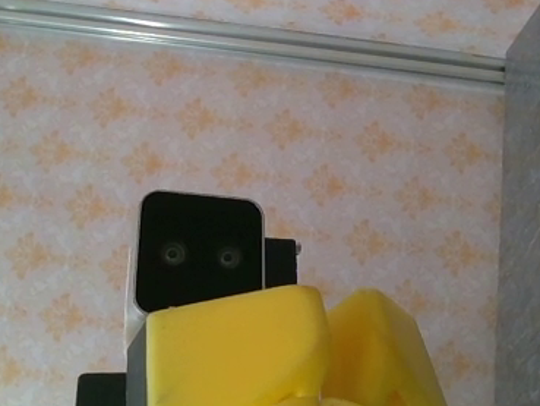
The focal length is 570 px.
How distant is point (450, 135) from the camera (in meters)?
0.773

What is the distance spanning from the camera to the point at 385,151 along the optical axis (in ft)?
2.534

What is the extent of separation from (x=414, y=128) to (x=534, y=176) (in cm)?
23.2

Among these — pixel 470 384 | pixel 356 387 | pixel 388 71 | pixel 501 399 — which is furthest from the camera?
pixel 388 71

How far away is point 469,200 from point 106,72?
52.9 centimetres

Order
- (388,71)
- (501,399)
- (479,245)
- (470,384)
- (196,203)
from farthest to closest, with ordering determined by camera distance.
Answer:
(388,71) → (479,245) → (470,384) → (501,399) → (196,203)

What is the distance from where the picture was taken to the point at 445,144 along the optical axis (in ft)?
2.527

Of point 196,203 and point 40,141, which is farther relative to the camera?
point 40,141

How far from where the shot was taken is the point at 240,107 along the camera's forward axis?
2.617 feet

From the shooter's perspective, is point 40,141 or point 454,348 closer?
point 454,348

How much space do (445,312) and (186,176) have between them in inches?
15.07

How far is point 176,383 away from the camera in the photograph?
0.101m

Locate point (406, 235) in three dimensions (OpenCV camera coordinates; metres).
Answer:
(0.180, 0.043, 0.741)

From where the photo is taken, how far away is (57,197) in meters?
0.778

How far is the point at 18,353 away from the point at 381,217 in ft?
1.594

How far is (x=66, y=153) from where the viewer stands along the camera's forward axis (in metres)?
0.792

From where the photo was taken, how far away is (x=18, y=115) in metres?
0.809

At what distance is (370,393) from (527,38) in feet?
2.152

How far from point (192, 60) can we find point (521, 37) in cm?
43.8

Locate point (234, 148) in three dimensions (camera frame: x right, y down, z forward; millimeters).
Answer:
(-45, -73, 784)

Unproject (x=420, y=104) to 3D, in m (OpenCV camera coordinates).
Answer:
(0.212, -0.137, 0.786)

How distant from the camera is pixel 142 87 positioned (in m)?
0.811

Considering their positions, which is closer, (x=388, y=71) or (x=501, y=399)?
(x=501, y=399)
